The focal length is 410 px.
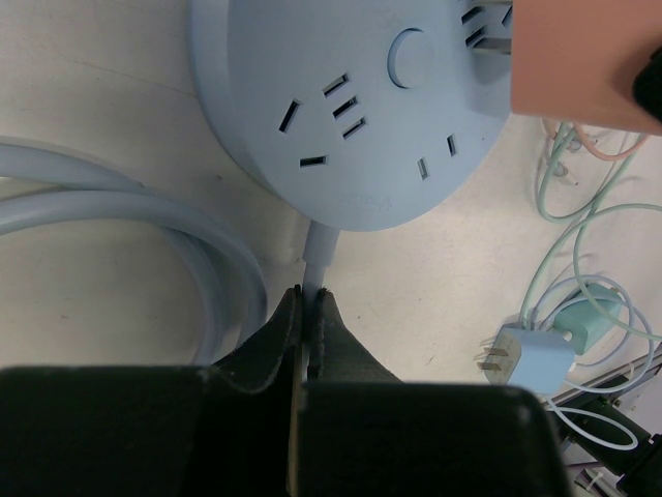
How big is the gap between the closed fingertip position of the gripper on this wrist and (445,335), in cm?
12.4

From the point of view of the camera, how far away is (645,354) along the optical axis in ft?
1.89

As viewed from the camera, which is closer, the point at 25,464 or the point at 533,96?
the point at 25,464

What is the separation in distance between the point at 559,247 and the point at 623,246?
11.2 cm

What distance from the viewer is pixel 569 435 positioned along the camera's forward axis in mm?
484

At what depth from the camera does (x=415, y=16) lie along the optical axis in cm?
9.9

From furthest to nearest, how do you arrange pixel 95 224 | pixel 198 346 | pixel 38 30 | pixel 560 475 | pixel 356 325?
1. pixel 356 325
2. pixel 198 346
3. pixel 95 224
4. pixel 38 30
5. pixel 560 475

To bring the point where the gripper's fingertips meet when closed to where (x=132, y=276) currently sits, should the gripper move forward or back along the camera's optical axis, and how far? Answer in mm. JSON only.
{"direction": "back", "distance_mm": 26}

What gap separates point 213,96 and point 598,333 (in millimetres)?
339

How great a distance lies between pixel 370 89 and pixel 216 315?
9.1 centimetres

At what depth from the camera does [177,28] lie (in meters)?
0.10

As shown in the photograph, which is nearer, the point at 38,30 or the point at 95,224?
the point at 38,30

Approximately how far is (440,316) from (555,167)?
0.10 meters

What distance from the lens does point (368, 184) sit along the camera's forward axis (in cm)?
11.6

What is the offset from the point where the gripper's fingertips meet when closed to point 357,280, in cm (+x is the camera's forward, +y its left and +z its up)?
(2.9, -1.8, 0.5)

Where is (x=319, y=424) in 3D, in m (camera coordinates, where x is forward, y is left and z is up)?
(0.031, 0.001, -0.013)

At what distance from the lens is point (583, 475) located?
51.0 cm

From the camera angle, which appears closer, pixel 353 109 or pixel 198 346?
pixel 353 109

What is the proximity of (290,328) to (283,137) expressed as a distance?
0.05 metres

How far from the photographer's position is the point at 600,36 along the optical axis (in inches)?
3.21

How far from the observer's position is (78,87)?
9.5 centimetres

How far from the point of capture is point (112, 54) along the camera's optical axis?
3.75 inches

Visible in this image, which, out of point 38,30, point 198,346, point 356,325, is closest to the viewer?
point 38,30

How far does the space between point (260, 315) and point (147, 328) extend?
3.8cm

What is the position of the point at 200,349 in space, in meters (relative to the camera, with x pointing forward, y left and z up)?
(0.148, 0.047, -0.036)

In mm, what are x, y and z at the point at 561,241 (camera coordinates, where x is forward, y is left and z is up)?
(264, -152, 6)

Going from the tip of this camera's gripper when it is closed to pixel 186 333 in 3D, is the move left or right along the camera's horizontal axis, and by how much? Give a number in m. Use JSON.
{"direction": "left", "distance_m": 0.045}
